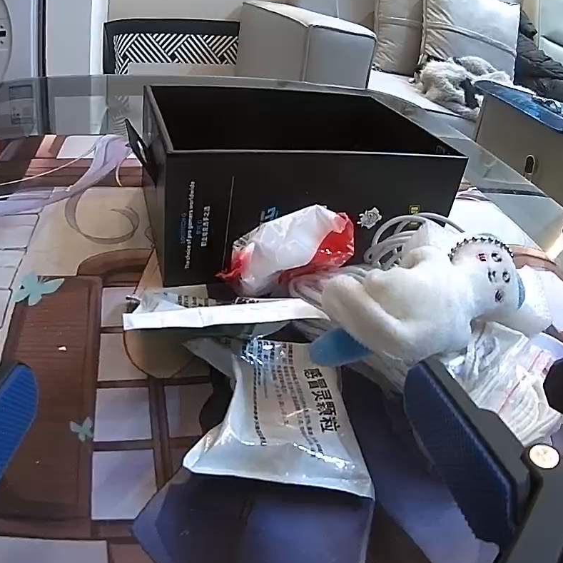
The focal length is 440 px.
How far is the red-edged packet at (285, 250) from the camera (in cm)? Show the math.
Real span ~ 2.5 cm
Edge pixels: (274, 219), (295, 276)
Apparent span = sqrt((295 - 274)**2 + (276 - 219)**2) = 61 px
Depth = focal length * real span / apparent span = 440 * 2.5 / 61 = 18.0 cm
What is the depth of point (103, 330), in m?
0.19
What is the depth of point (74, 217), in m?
0.27
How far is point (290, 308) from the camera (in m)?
0.15
